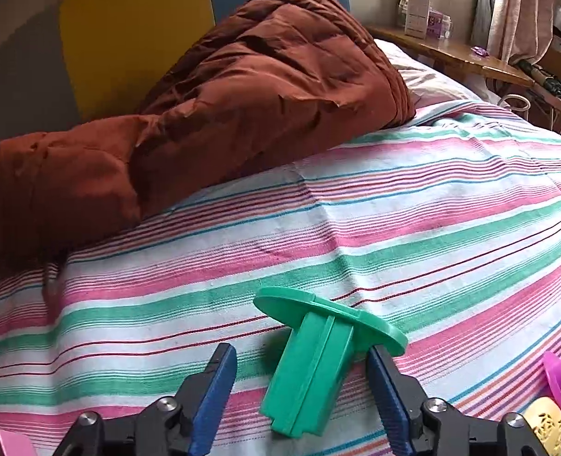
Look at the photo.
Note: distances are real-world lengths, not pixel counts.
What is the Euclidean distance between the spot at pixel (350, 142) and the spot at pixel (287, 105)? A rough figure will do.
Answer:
Best guess: 3 in.
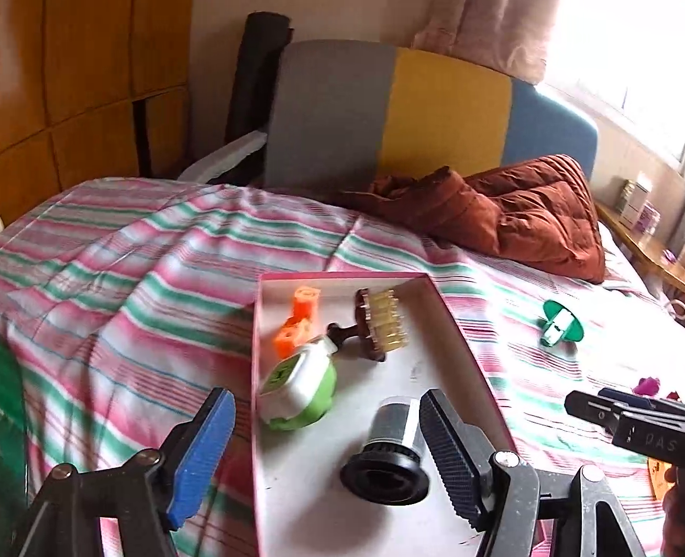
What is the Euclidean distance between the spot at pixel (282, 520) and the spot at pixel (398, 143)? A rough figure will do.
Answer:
Best guess: 39 in.
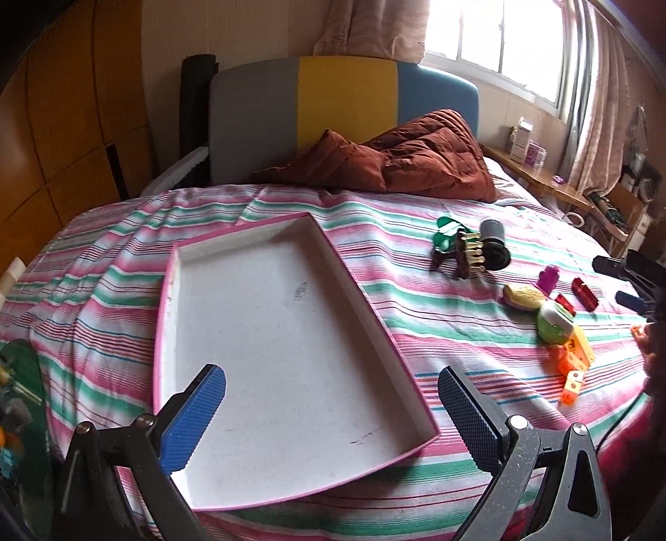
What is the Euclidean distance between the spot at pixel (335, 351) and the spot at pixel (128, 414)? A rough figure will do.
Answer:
Best guess: 8 in.
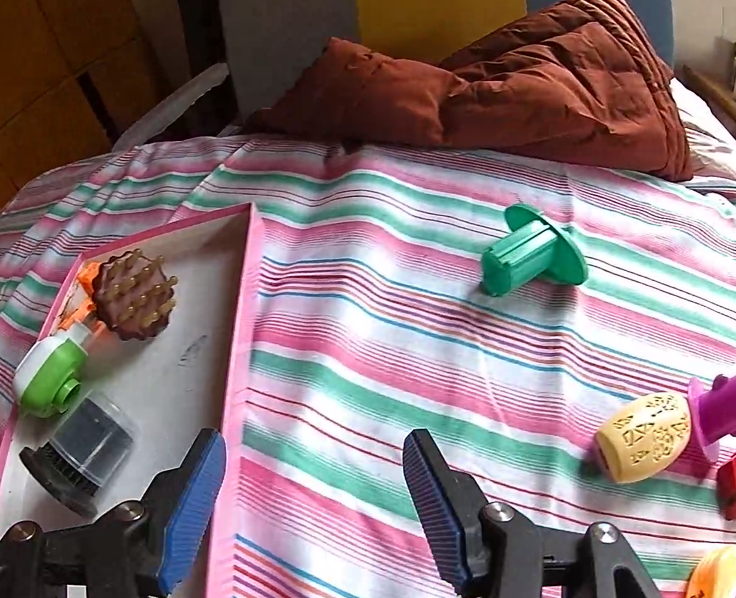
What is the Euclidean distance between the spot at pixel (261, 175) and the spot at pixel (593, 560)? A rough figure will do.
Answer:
Best guess: 15 in.
